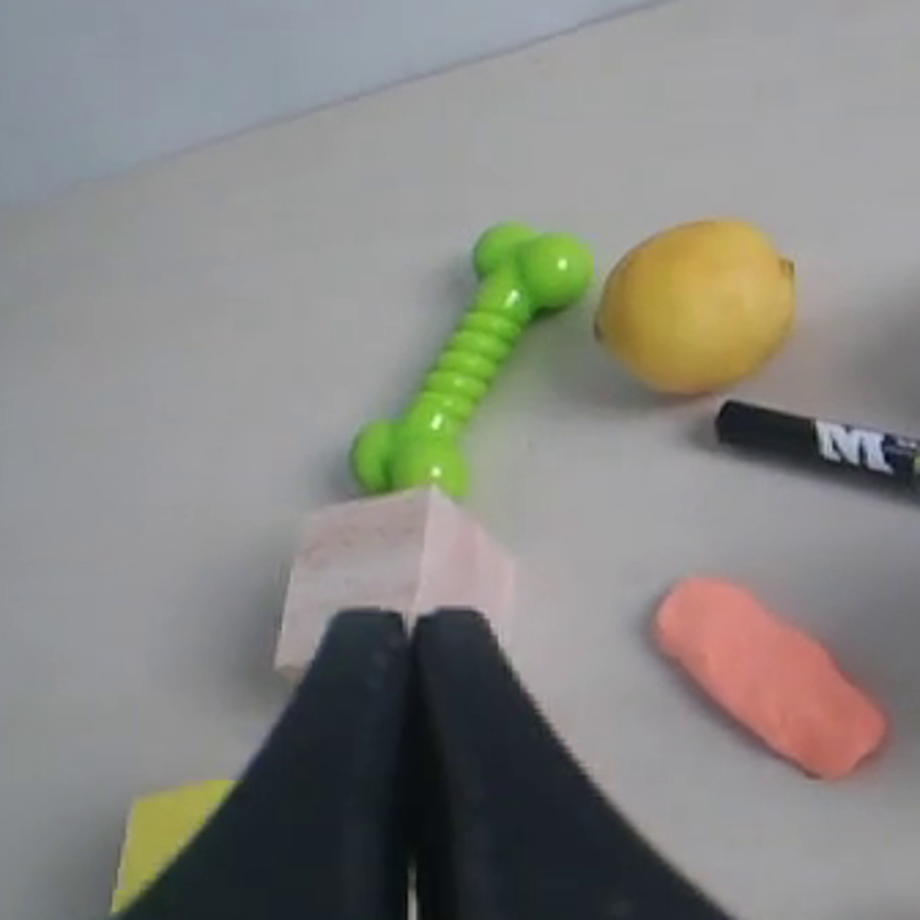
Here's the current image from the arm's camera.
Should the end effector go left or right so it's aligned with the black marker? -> right
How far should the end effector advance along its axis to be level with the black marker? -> 28.7 cm
